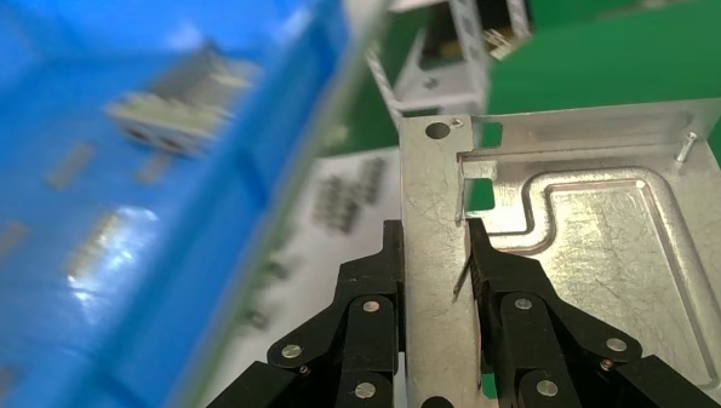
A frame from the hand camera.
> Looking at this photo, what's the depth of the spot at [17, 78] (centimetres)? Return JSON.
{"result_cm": 52.6}
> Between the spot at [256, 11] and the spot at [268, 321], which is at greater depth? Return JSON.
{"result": "spot at [268, 321]"}
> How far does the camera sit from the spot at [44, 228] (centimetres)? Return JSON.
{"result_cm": 36.0}
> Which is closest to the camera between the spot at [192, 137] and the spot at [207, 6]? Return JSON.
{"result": "spot at [192, 137]"}
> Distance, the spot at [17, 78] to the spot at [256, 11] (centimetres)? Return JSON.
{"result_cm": 25.3}
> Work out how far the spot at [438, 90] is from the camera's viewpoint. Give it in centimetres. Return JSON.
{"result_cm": 178.3}
